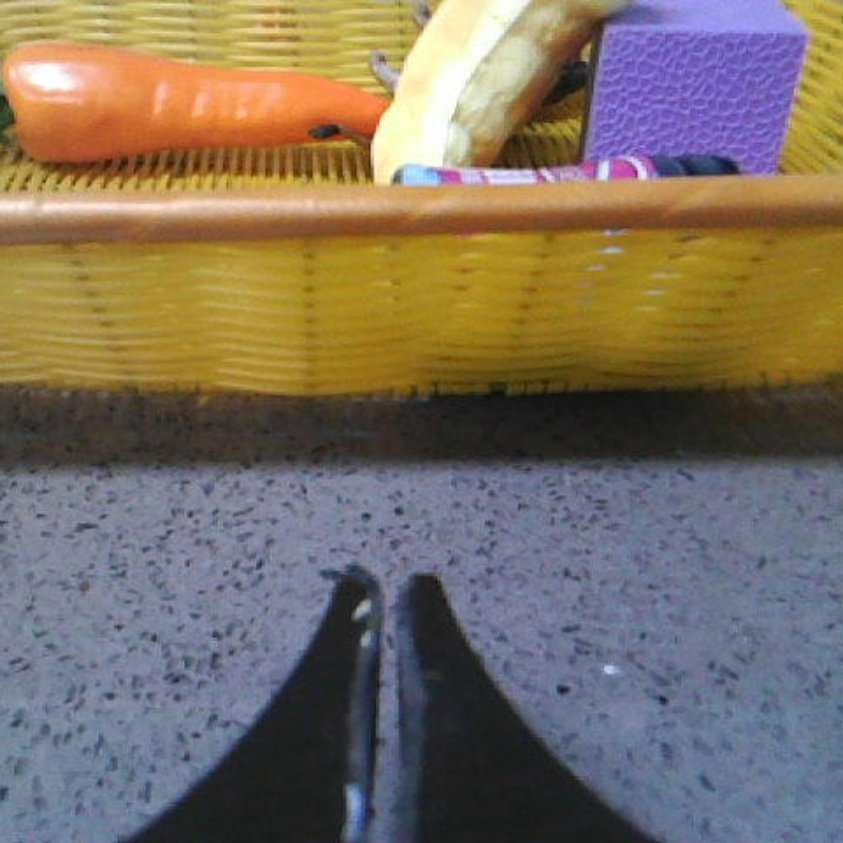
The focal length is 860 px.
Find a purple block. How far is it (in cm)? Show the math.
Pixel: (692, 79)
Edge pixels: (592, 72), (795, 89)
Span in pixels = √((795 - 592)² + (89 - 72)²) = 204 px
Physical span ≈ 6.2 cm
Distance from the camera = focal length · physical span / span in pixels = 860 · 6.2 / 204 = 26.1 cm
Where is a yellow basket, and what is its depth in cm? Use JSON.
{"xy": [376, 290], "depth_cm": 17.5}
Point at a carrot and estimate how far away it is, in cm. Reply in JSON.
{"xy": [185, 99], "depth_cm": 30.3}
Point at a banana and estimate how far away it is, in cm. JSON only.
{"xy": [490, 72], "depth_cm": 28.1}
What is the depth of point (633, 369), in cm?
20.9
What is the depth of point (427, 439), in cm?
21.4
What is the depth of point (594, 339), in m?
0.195
